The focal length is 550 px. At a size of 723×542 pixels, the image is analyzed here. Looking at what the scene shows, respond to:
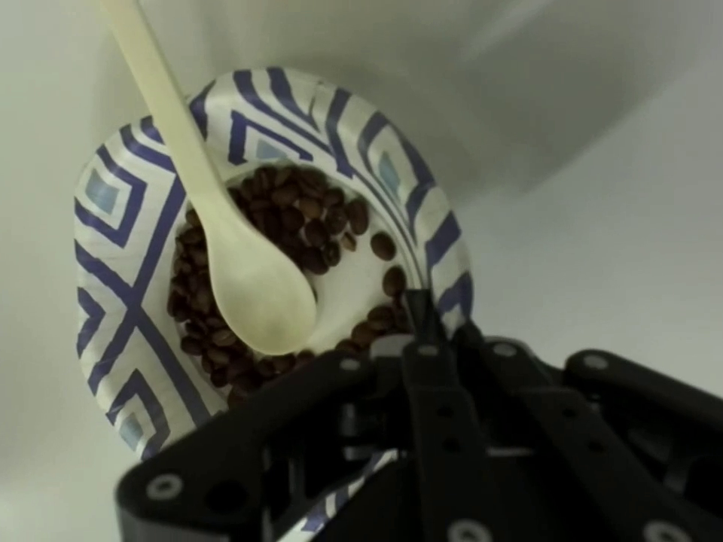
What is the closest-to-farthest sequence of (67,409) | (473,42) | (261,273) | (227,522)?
(227,522) → (473,42) → (261,273) → (67,409)

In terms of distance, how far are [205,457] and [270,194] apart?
120 mm

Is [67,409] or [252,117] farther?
[67,409]

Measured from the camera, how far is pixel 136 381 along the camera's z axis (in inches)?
8.06

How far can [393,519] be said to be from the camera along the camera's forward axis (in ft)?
0.271

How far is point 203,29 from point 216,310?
0.337 ft

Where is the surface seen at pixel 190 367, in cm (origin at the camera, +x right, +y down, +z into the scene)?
(-6.9, 3.9, 21.9)

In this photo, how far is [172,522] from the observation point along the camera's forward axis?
79 millimetres

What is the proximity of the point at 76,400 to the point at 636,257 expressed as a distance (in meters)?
0.238

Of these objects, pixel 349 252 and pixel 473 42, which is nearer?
pixel 473 42

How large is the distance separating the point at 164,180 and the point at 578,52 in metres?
0.138

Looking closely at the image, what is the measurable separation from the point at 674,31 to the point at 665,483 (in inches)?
4.52

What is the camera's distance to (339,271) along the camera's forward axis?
19.6cm

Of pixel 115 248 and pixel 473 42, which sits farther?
pixel 115 248

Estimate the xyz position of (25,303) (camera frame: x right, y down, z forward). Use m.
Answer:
(-0.157, 0.015, 0.248)

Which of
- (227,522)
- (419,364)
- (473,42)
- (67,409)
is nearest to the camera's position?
(227,522)

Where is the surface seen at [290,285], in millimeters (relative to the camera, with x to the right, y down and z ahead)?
(-26, 5, 196)

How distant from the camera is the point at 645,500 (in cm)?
7.8

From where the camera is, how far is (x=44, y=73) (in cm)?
21.9

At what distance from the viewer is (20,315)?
251 millimetres

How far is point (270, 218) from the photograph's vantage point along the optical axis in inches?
7.77

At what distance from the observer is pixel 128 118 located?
0.211 meters

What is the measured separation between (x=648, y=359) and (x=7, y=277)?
264 mm
